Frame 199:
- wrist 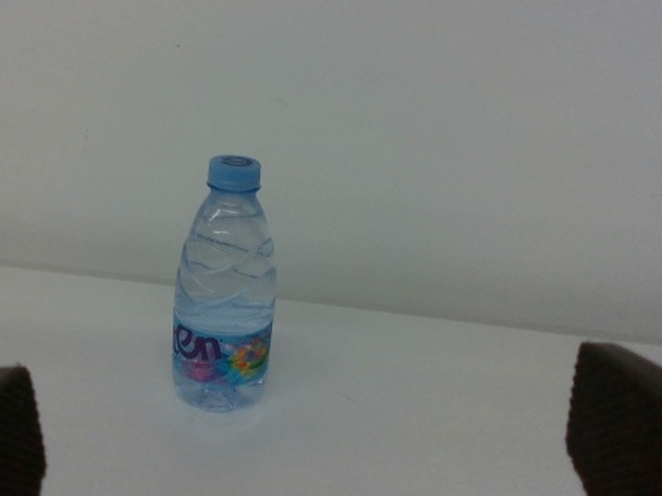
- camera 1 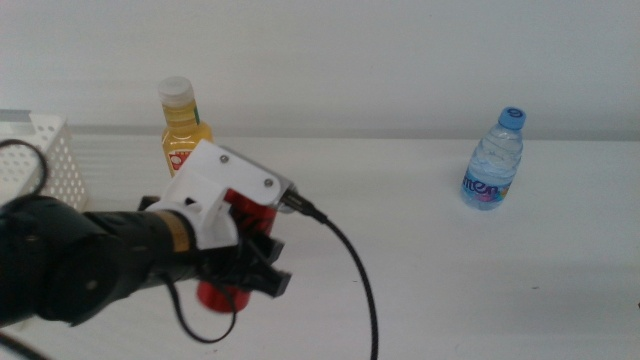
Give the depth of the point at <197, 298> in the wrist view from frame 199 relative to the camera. 0.402 m
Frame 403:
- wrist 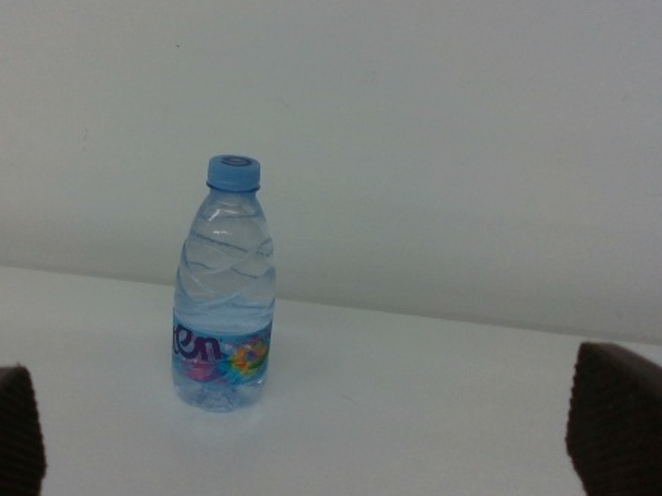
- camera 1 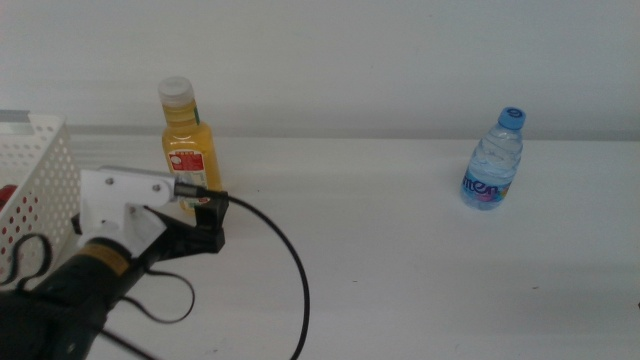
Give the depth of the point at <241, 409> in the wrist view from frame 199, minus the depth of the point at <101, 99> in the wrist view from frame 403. -0.145 m
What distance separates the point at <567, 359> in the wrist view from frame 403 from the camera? 0.591 m
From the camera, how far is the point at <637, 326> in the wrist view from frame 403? 0.688 m
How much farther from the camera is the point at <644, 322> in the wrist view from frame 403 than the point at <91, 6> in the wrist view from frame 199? 0.124 m
